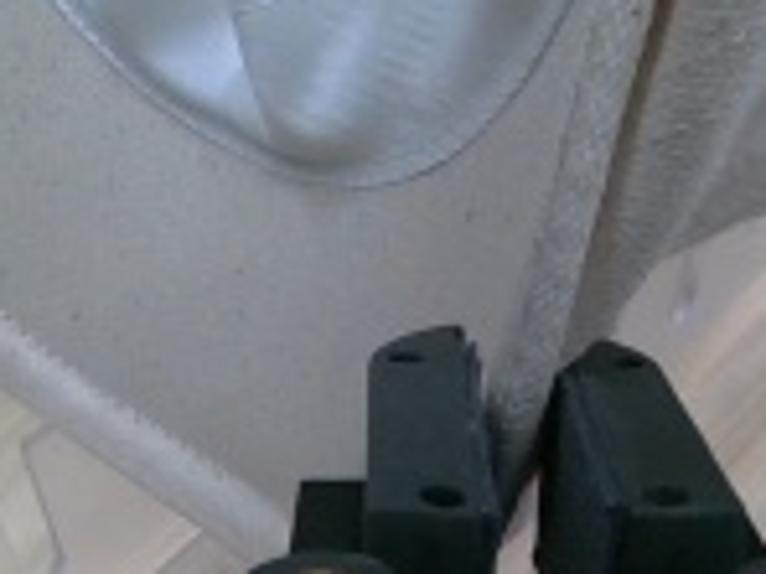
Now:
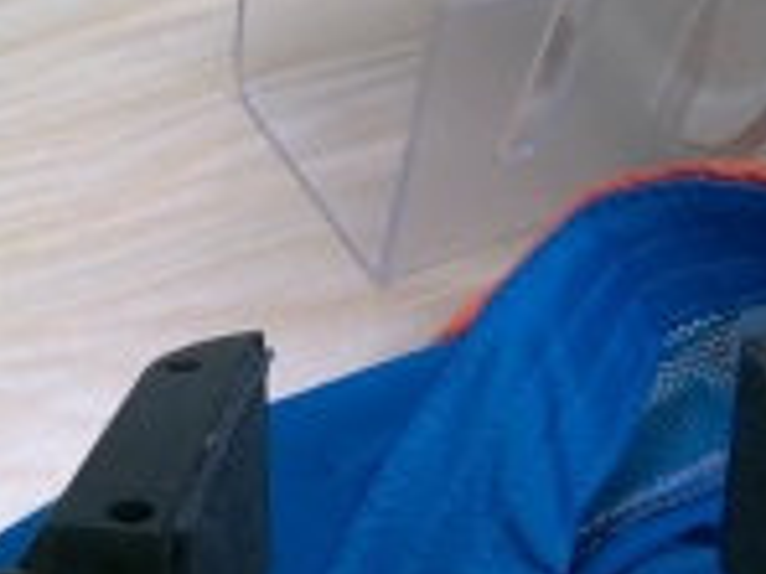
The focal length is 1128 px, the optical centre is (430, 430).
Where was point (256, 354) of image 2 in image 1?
on the gripper
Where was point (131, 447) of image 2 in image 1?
on the gripper
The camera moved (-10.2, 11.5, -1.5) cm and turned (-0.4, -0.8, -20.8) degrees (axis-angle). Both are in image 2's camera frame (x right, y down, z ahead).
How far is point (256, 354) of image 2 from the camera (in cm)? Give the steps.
Match in image 1: it moves with the camera, so can't triangulate
Depth ≈ 11.5 cm
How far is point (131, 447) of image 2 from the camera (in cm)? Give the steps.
Match in image 1: it moves with the camera, so can't triangulate
Depth ≈ 9.1 cm
